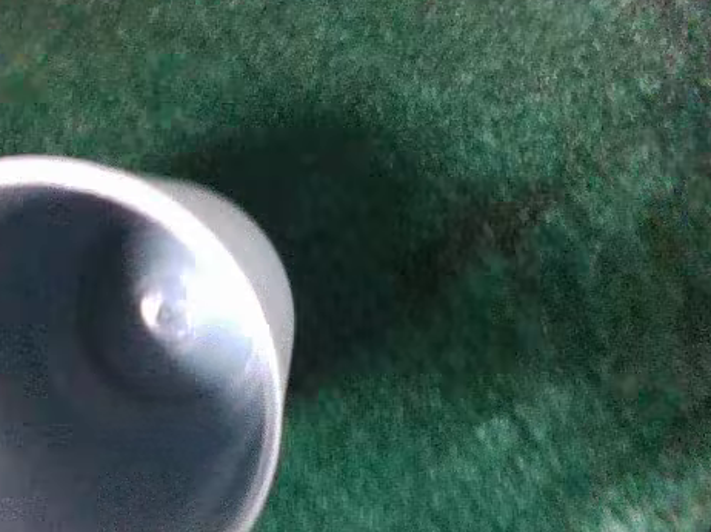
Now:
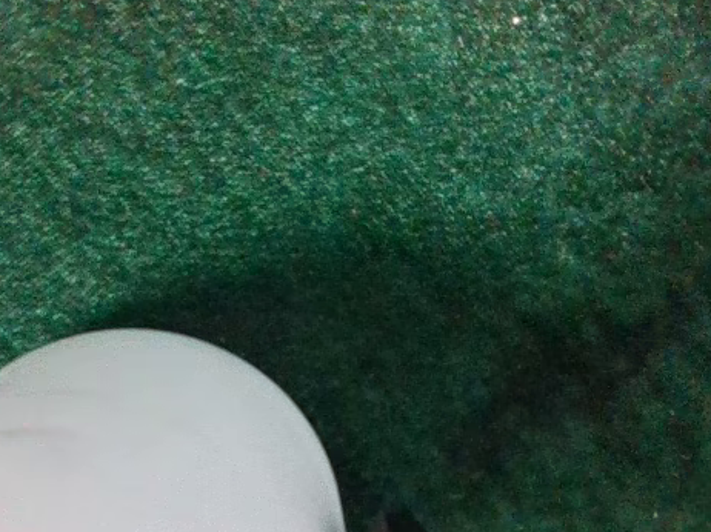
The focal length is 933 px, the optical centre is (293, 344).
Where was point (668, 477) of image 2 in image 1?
[555, 301]
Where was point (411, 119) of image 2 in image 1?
[387, 37]
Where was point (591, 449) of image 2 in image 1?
[502, 279]
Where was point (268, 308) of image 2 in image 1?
[281, 168]
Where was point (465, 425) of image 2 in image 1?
[415, 258]
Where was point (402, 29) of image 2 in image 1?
out of view
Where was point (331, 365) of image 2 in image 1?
[323, 210]
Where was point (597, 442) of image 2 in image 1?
[507, 273]
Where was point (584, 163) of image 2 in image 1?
[504, 74]
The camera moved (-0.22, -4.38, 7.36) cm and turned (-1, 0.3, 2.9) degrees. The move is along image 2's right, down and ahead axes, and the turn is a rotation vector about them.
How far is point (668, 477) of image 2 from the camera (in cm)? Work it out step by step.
Same point in image 1: (555, 301)
Lens distortion: small
Corrected for the turn = (555, 301) rotated by (1, -0.3, -2.9) degrees = (547, 272)
Shift in y = 272 − 477 = -205 px
Pixels from centre = 272 − 344 = -72 px
Depth = (focal length × move down − pixels from centre × move ahead) / shift = (933 × (-4.38) − (-72) × 7.36) / (-205) = (-4086.54 − (-529.92)) / (-205) = -3556.62 / (-205) = 17.3 cm
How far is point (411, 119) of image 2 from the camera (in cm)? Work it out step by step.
Same point in image 1: (387, 37)
Lens distortion: small
Corrected for the turn = (387, 37) rotated by (1, -0.3, -2.9) degrees = (366, 15)
Shift in y = 15 − 119 = -104 px
Pixels from centre = 15 − 344 = -329 px
Depth = (focal length × move down − pixels from centre × move ahead) / shift = (933 × (-4.38) − (-329) × 7.36) / (-104) = (-4086.54 − (-2421.44)) / (-104) = -1665.1 / (-104) = 16.0 cm
